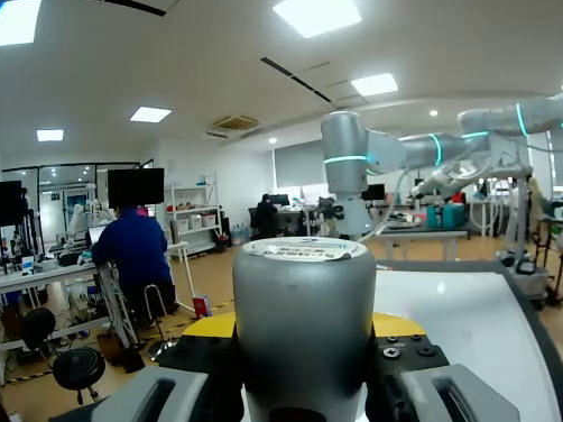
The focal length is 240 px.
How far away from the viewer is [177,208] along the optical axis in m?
4.50

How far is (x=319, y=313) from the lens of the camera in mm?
65

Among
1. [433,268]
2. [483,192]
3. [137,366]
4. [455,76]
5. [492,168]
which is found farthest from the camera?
[483,192]

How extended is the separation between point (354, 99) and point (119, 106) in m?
3.79

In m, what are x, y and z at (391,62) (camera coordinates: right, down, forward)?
(1.313, -1.872, 2.293)

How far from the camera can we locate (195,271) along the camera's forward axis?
3700 millimetres

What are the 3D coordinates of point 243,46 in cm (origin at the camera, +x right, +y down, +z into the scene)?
(-43.9, -169.3, 201.4)

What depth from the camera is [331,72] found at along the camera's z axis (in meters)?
2.66

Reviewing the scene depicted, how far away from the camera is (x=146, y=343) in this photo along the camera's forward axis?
5.066 ft

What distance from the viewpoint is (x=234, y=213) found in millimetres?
5654

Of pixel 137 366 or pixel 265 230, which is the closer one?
pixel 137 366

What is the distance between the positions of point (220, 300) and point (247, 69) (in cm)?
272.7

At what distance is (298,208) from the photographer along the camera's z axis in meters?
5.76

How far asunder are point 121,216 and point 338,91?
331.6 cm

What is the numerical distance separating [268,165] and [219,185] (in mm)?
1571

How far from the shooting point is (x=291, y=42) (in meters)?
2.00

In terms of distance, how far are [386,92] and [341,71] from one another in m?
1.10

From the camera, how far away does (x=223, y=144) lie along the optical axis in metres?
5.43

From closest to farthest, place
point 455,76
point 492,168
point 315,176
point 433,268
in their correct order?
point 433,268, point 492,168, point 455,76, point 315,176

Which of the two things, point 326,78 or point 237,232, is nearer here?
point 326,78

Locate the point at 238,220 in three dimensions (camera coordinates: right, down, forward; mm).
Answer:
(-1052, 230, 5712)

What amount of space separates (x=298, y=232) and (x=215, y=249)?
6.661 feet

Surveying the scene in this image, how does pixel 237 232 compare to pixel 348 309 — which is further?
pixel 237 232
